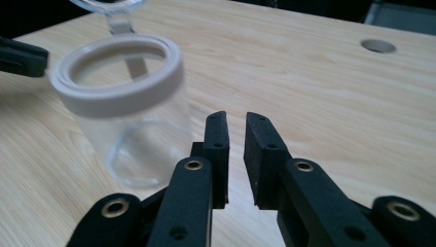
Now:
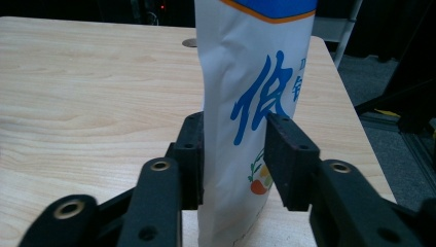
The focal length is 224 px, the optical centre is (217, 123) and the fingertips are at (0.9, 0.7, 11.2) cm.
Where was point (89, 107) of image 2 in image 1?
[272, 109]
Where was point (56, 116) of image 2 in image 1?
[237, 112]
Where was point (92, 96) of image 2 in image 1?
[270, 95]
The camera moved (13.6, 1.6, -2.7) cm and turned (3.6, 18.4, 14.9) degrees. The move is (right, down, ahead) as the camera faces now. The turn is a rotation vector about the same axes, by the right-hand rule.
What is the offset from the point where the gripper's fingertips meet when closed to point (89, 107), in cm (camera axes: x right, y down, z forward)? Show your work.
Match in image 1: (272, 109)
Lens distortion: small
Corrected for the turn = (272, 109) rotated by (-3.6, -18.4, -14.9) degrees = (196, 119)
Disparity in x = 196 − 89 = 107 px
Pixels from centre = 196 − 217 = -21 px
Depth = (focal length × move right − pixels from centre × move ahead) ÷ disparity = (224 × 13.6 − (-21) × (-2.7)) ÷ 107 = (3046.4 − 56.7) ÷ 107 = 2989.7 ÷ 107 = 27.9 cm
Right of the camera = (x − centre x) × depth ÷ focal length = (89 − 217) × 27.9 ÷ 224 = -15.9 cm
Down from the camera = (y − centre y) × depth ÷ focal length = (107 − 123) × 27.9 ÷ 224 = -2.0 cm
Offset = (right, down, depth) − fingertips = (-15.9, -2.0, 27.9) − (0.9, 0.7, 11.2) = (-16.8, -2.7, 16.7) cm
If I closed now, would that point be between the fingertips? no
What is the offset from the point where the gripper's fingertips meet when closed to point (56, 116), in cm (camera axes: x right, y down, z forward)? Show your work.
Match in image 1: (237, 112)
Lens distortion: small
Corrected for the turn = (237, 112) rotated by (-3.6, -18.4, -14.9) degrees = (163, 131)
Disparity in x = 163 − 56 = 107 px
Pixels from centre = 163 − 217 = -54 px
Depth = (focal length × move right − pixels from centre × move ahead) ÷ disparity = (224 × 13.6 − (-54) × (-2.7)) ÷ 107 = (3046.4 − 145.8) ÷ 107 = 2900.6 ÷ 107 = 27.1 cm
Right of the camera ≈ -19.7 cm
Down from the camera ≈ -0.8 cm
Offset = (right, down, depth) − fingertips = (-19.7, -0.8, 27.1) − (0.9, 0.7, 11.2) = (-20.6, -1.5, 15.9) cm
If I closed now, would that point be between the fingertips? no
